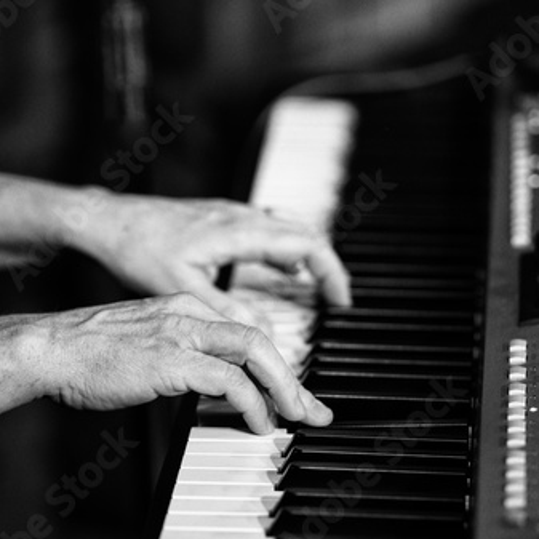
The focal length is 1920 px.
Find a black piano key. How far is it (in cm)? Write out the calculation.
Location: (367, 531)
Opposite edges: (267, 531), (466, 531)
Apparent size = 466 − 267 = 199 px
Real size ≈ 9.0 cm
Depth = focal length × real size / apparent size = 1920 × 9.0 / 199 = 86.8 cm
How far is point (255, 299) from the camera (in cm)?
111.8
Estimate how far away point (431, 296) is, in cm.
109.8
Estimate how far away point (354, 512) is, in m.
0.886
